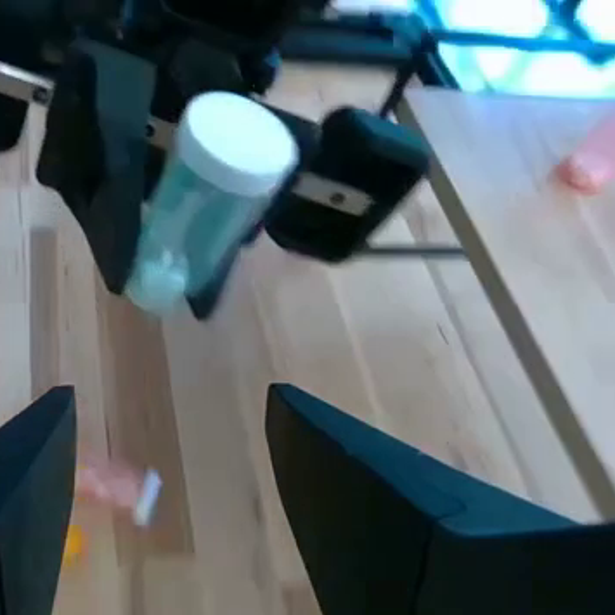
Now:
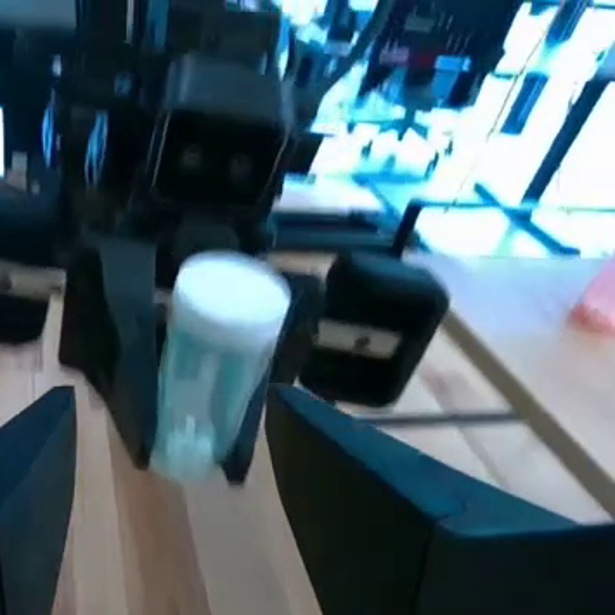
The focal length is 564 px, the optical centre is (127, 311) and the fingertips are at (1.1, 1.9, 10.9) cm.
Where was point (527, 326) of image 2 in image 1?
[507, 181]
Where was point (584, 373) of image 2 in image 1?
[546, 234]
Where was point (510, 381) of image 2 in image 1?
[472, 240]
